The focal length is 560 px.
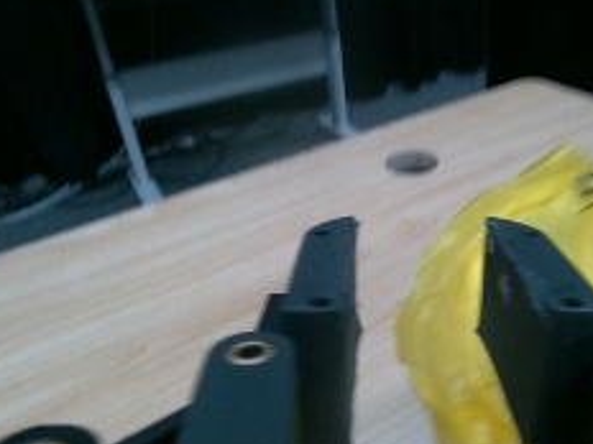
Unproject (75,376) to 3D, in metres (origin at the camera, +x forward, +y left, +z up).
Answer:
(0.337, 0.127, -0.090)

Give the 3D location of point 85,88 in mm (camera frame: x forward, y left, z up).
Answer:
(1850, 654, 421)

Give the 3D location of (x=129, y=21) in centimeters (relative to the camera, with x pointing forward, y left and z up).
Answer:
(185.8, 52.4, 63.8)

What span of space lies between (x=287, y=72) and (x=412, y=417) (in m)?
1.78

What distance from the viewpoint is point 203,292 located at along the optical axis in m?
0.39

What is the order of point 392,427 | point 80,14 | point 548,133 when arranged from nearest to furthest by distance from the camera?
point 392,427 → point 548,133 → point 80,14

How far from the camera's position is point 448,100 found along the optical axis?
2267 millimetres

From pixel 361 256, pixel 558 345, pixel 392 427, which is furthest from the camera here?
pixel 361 256

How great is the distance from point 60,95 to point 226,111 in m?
0.61

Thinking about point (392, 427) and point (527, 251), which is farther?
point (392, 427)

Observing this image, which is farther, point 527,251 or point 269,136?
point 269,136

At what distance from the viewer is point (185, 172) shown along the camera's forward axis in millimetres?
1960

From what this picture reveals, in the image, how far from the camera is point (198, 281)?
0.40 metres

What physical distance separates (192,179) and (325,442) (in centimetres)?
186.5

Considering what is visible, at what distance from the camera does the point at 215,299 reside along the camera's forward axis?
0.38 meters

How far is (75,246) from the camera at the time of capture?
45.9cm

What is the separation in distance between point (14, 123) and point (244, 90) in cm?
72.2

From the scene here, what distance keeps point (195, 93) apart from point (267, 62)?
26.9 centimetres

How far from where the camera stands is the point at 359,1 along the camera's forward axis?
2119 millimetres

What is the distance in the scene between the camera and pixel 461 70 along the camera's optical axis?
8.020ft

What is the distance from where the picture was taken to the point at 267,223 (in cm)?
45.0

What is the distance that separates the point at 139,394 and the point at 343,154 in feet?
1.00

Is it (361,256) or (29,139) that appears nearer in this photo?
(361,256)
